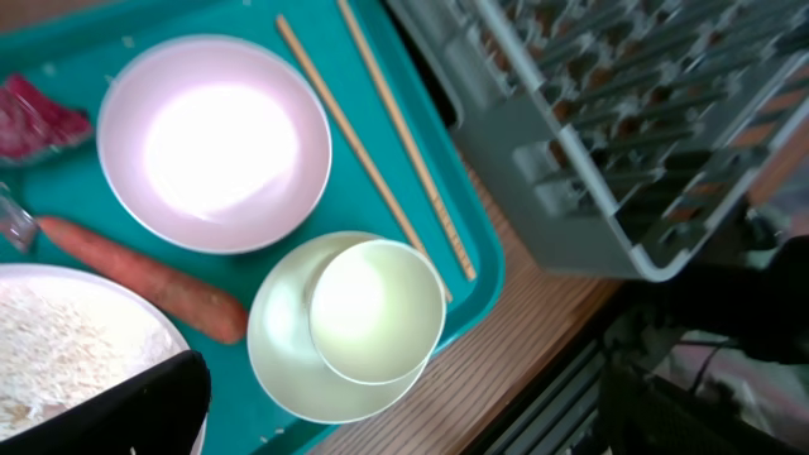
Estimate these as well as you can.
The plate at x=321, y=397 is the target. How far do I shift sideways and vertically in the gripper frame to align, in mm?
Shift 50 millimetres to the left and 127 millimetres down.

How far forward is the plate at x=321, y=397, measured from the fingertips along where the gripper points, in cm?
10.5 centimetres in the pointing direction.

